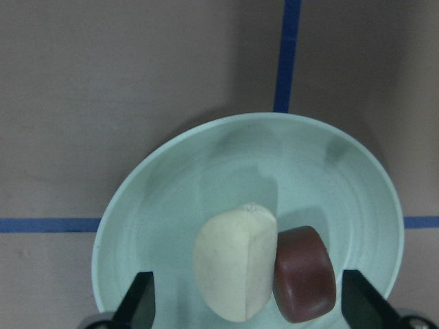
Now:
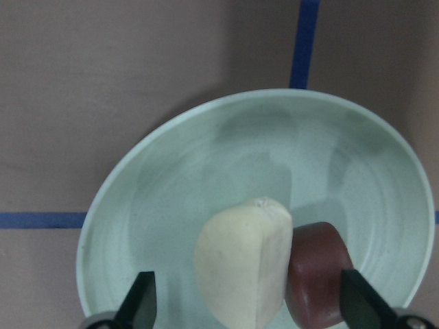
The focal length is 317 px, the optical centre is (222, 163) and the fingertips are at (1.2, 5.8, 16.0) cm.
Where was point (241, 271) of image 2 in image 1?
[232, 266]
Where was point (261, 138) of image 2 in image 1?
[250, 153]
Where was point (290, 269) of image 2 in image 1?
[276, 265]
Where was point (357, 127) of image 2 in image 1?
[332, 144]
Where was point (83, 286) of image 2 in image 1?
[97, 282]
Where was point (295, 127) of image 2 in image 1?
[279, 144]
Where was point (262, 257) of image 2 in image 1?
[250, 253]
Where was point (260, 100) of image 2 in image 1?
[248, 122]
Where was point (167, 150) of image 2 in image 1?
[169, 163]
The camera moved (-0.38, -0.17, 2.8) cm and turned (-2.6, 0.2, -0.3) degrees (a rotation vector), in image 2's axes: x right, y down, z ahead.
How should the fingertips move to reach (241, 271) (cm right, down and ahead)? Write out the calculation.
Match in image 1: (232, 266)
Lens distortion: small
Without the rotation = (232, 266) rotated by (2.6, -0.2, 0.3) degrees = (230, 250)
Disparity in y = 250 − 271 = -21 px
Pixels from centre = 250 − 163 = 87 px
Depth = (focal length × move down − pixels from centre × move ahead) / disparity = (317 × (-0.17) − 87 × 2.8) / (-21) = (-53.89 − 243.6) / (-21) = -297.49 / (-21) = 14.2 cm
Right of the camera = (x − centre x) × depth / focal length = (241 − 222) × 14.2 / 317 = 0.9 cm
Down from the camera = (y − centre y) × depth / focal length = (271 − 163) × 14.2 / 317 = 4.8 cm
From the fingertips = (right, down, depth) − fingertips = (0.9, 4.8, 14.2) − (1.2, 5.8, 16.0) = (-0.3, -1.0, -1.8) cm
Between the fingers? maybe
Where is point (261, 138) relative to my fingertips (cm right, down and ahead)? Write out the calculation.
Match in image 1: (250, 153)
Lens distortion: small
Without the rotation = (250, 153) rotated by (2.6, -0.2, 0.3) degrees = (249, 139)
Disparity in x = 249 − 261 = -12 px
Pixels from centre = 249 − 222 = 27 px
Depth = (focal length × move right − pixels from centre × move ahead) / disparity = (317 × (-0.38) − 27 × 2.8) / (-12) = (-120.46 − 75.6) / (-12) = -196.06 / (-12) = 16.3 cm
Right of the camera = (x − centre x) × depth / focal length = (261 − 222) × 16.3 / 317 = 2.0 cm
Down from the camera = (y − centre y) × depth / focal length = (138 − 163) × 16.3 / 317 = -1.3 cm
From the fingertips = (right, down, depth) − fingertips = (2.0, -1.3, 16.3) − (1.2, 5.8, 16.0) = (0.8, -7.1, 0.3) cm
Between the fingers? no
